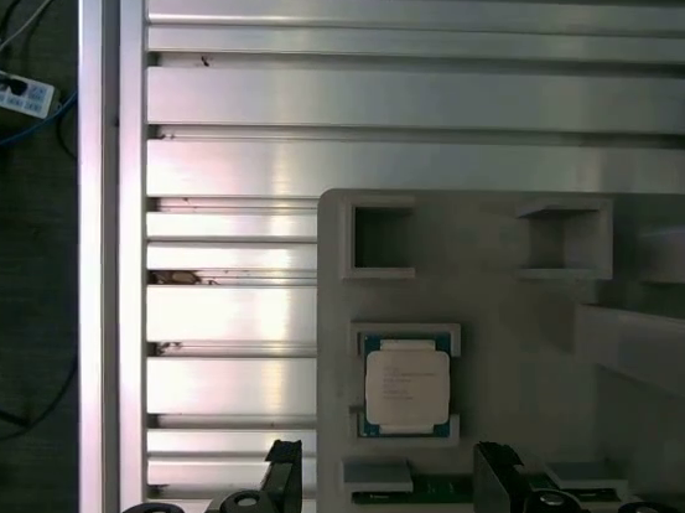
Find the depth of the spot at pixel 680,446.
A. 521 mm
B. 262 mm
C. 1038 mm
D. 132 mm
B. 262 mm
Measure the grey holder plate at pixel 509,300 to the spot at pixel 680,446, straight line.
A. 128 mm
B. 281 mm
A. 128 mm
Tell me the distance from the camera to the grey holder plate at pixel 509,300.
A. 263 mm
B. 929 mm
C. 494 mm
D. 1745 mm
A. 263 mm
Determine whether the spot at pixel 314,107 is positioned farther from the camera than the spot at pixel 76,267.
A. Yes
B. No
B. No
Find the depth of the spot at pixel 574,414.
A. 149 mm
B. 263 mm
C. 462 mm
B. 263 mm
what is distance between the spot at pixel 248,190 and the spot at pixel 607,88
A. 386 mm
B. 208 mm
B. 208 mm
